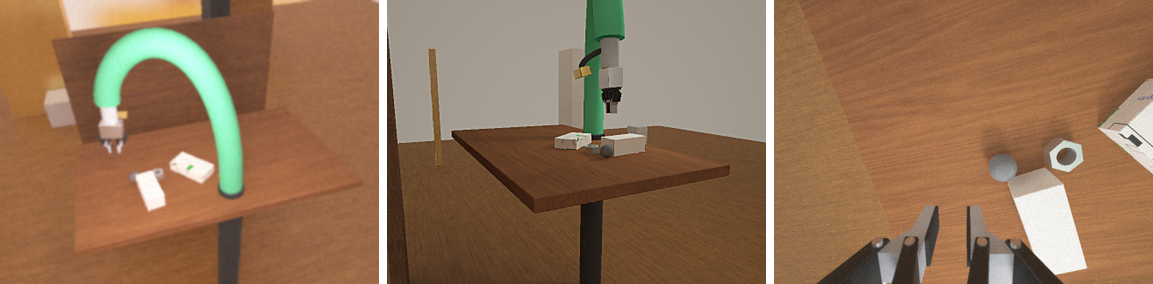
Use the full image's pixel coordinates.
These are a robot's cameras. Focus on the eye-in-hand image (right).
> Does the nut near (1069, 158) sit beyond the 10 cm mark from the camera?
Yes
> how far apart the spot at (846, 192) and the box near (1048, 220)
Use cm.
125.9
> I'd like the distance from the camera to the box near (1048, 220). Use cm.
18.8
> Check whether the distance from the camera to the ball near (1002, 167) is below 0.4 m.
Yes
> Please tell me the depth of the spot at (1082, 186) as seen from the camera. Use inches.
8.9
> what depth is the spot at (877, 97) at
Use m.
0.218
